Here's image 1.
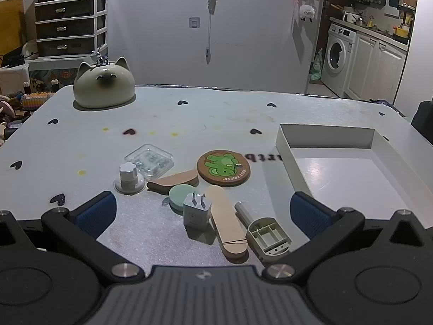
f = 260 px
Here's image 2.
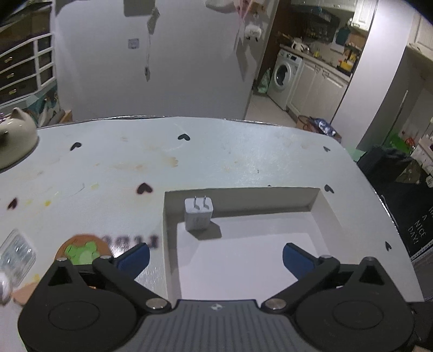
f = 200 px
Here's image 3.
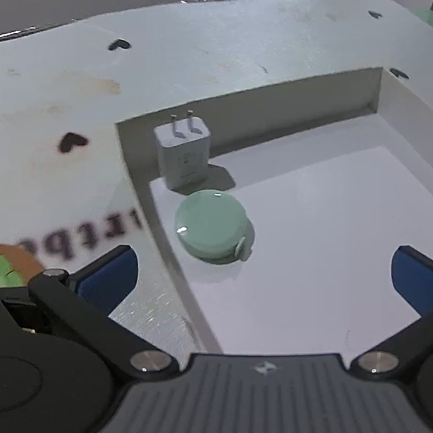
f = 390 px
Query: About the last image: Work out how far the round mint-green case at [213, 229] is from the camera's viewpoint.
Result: around 25.3cm
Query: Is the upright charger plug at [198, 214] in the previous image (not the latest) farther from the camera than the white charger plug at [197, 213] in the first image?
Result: nope
